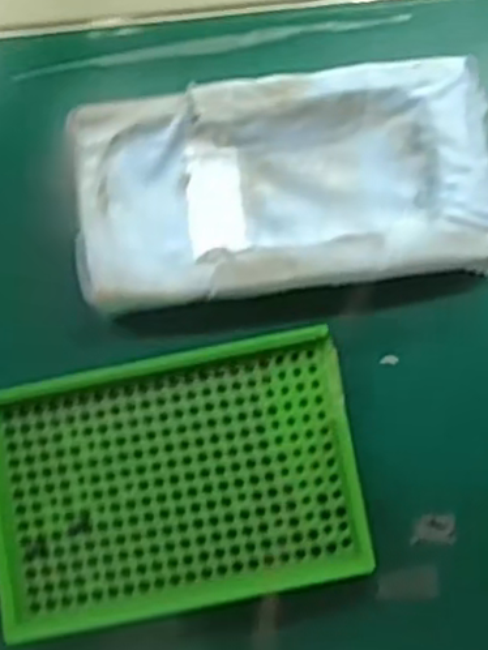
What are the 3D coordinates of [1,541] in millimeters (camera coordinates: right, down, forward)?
(-90, 80, 353)

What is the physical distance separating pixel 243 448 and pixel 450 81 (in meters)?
0.162

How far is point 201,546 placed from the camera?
0.352m

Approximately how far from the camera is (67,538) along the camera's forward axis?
14.07 inches

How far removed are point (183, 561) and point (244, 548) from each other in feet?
0.078

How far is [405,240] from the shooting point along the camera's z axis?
0.333 m

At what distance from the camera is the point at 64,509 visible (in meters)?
0.359

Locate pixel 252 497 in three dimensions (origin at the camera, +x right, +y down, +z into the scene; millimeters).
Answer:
(4, 65, 350)

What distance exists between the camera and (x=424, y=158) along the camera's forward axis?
1.112 ft

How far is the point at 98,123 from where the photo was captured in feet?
1.135

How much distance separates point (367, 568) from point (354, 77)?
0.602 feet

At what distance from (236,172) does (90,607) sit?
0.175 m

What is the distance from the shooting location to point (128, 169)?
348mm

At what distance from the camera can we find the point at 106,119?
34.6cm

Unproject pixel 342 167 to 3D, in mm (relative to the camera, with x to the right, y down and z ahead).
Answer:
(39, -62, 351)

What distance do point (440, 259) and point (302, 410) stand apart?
0.079m

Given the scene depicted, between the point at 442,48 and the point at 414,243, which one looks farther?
the point at 442,48

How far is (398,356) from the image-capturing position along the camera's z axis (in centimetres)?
36.2

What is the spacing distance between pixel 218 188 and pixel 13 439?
12.5 cm
